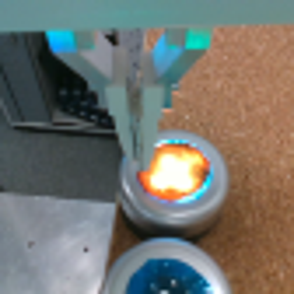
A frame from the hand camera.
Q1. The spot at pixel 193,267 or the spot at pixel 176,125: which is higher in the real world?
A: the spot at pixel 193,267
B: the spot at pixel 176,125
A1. A

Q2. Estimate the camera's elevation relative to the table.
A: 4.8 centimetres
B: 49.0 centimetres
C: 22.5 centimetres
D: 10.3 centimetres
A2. C

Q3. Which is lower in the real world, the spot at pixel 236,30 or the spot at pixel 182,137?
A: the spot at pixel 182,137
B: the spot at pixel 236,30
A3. B

